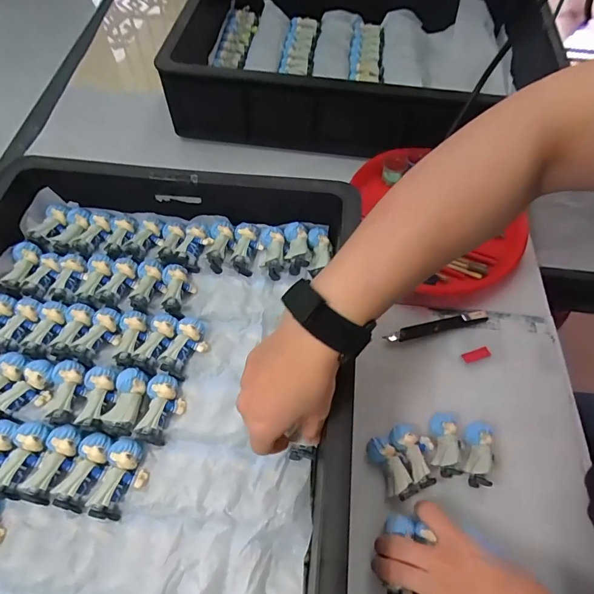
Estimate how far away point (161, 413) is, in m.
0.37
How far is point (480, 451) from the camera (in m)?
0.40
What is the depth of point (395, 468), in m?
0.39
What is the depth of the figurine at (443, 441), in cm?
41.7
